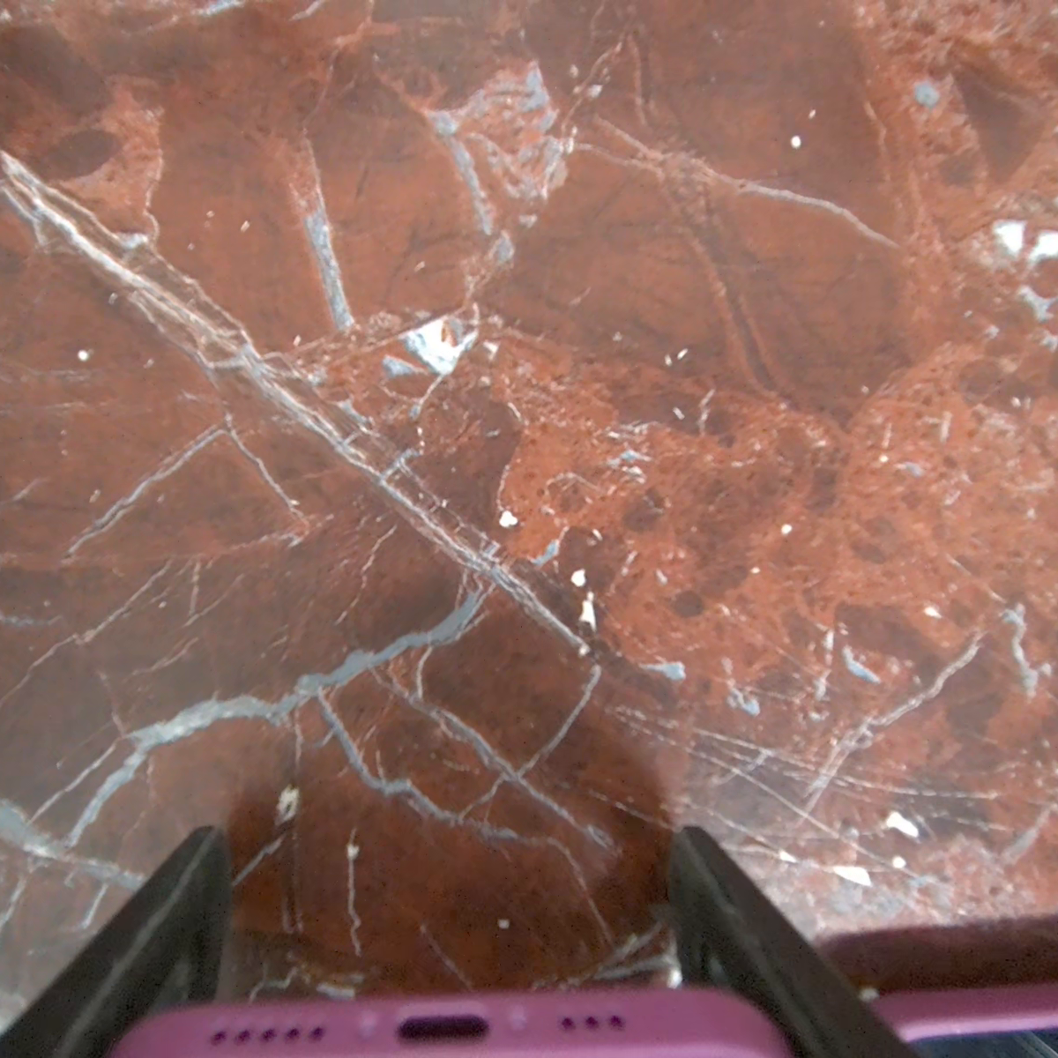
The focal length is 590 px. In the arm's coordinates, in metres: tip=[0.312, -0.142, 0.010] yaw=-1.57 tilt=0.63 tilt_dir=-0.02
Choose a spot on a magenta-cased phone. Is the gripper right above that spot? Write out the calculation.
Magenta-cased phone: pixel (453, 1021)
Spot straight below the gripper: (454, 860)
Gap right in the image: about -0.001 m
Gap up in the image: about 0.000 m
Image right, in the arm's axes = (cos(yaw), sin(yaw)) = (cos(-1.57), sin(-1.57)) = (0.001, -1.000)
Image up, in the arm's axes = (-sin(yaw), cos(yaw)) = (1.000, 0.001)
Move = gap right * image right + gap up * image up = -0.001 * (0.001, -1.000) + 0.000 * (1.000, 0.001) = (0.000, 0.001) m
New position = tip + move = (0.312, -0.142) + (0.000, 0.001) = (0.312, -0.141) m
Length of the move = sqrt(0.000^2 + 0.001^2) = 0.001 m
Lined up (within 0.02 m)? 0.001 < 0.02, so yes
